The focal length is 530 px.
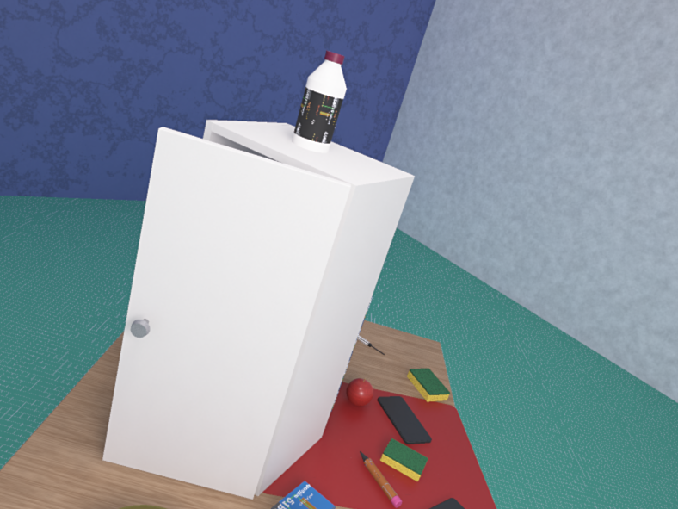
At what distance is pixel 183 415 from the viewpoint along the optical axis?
2.833 ft

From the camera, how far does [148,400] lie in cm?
85.6

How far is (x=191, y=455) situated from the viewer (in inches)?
35.12

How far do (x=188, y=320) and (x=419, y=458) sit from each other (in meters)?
0.598

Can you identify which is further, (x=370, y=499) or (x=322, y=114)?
(x=370, y=499)

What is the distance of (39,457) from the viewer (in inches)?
34.50

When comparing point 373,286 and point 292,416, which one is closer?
point 292,416

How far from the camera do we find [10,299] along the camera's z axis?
2.360m

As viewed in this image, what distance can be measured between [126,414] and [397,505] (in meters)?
0.517

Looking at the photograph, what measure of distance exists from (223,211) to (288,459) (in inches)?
20.27

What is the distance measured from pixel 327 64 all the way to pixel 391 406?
2.655 feet

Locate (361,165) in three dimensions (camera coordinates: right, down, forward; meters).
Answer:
(0.037, -0.144, 0.863)

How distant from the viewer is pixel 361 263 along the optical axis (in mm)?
877

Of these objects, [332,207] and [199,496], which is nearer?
[332,207]

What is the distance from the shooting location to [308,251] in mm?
752

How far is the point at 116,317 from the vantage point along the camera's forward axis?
2.469 m

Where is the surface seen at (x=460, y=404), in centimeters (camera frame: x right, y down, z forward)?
(60.5, 74.4, 265.0)
